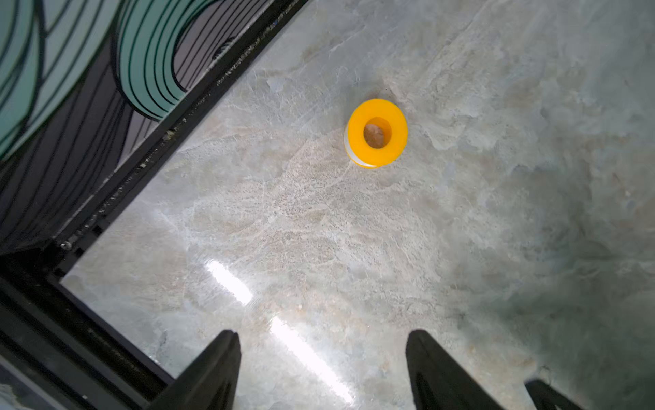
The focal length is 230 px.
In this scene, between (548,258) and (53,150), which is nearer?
(53,150)

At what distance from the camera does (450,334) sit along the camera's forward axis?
0.891ft

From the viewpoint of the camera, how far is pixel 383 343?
26.7 cm

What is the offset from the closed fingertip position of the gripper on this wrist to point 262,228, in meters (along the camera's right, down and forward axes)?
(-0.067, -0.029, 0.158)

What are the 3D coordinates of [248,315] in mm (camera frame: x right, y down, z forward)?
(-84, 113, 259)

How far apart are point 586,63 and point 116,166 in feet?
1.749

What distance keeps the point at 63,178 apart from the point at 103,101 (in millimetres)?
81

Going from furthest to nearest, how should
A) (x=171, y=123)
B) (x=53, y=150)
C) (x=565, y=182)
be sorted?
1. (x=565, y=182)
2. (x=171, y=123)
3. (x=53, y=150)

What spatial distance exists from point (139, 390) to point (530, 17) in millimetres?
584

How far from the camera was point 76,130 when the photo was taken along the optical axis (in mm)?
196

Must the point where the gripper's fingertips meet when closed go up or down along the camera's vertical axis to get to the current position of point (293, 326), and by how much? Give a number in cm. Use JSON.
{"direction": "down", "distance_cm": 7.6}

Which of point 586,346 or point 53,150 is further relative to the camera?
point 586,346

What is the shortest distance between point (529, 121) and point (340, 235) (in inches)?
9.79

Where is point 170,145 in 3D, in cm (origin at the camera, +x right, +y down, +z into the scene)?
(-16.2, -6.2, 24.2)

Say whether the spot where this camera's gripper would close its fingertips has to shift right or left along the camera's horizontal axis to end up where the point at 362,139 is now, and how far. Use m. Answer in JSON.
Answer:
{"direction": "right", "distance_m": 0.039}

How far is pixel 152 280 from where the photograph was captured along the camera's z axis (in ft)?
0.831

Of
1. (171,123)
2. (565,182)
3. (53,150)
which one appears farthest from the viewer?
(565,182)

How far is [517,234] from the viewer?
0.269 meters

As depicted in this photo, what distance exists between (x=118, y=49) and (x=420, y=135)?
28.4 cm

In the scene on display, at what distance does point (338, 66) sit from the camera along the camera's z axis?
0.247m

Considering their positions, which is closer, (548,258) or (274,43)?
(274,43)

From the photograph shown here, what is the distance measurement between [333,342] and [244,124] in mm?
250

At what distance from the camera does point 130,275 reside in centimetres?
25.2

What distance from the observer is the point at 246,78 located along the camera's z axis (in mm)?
244

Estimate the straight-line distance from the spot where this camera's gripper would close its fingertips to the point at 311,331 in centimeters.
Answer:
18.7

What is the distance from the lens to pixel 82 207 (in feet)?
0.790

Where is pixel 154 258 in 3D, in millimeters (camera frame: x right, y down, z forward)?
(-186, 52, 252)
